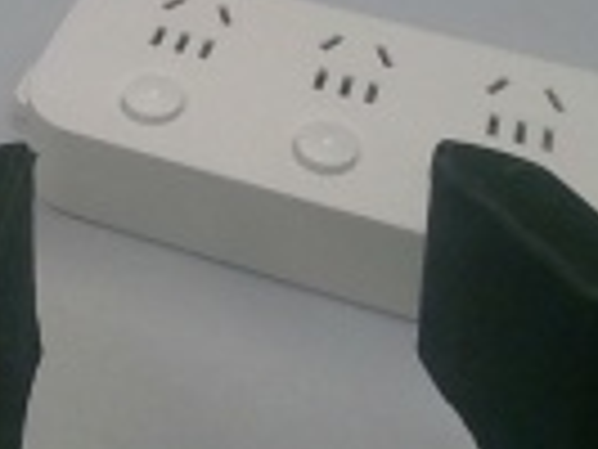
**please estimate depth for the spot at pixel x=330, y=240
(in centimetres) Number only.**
22.4

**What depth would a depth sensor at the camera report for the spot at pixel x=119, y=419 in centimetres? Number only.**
21.1

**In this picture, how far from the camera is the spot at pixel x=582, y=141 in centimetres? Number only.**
24.2

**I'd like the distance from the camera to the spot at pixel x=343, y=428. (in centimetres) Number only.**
22.0

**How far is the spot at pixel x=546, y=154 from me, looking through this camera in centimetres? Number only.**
23.7

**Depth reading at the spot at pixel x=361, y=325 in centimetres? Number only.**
23.8

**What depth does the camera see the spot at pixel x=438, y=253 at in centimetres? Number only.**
10.3

